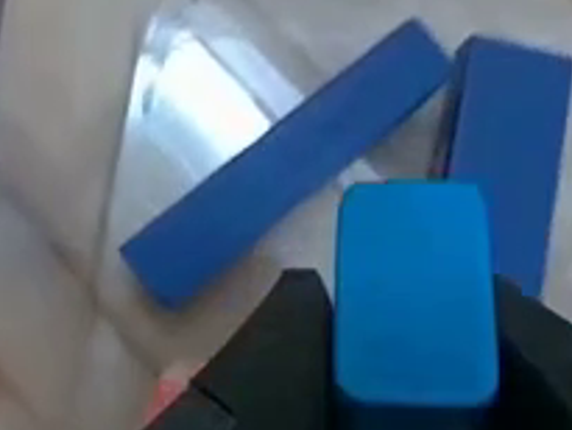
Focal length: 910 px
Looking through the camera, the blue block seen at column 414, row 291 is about 0.09 metres away.
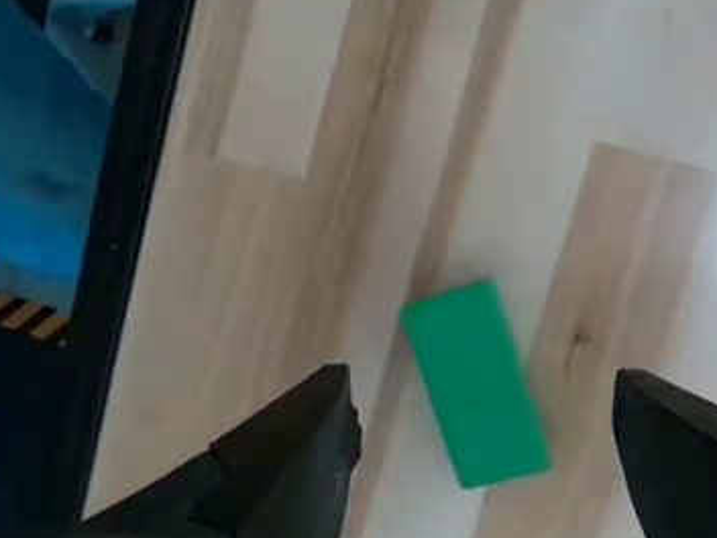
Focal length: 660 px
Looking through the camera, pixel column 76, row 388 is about 0.26 metres away.
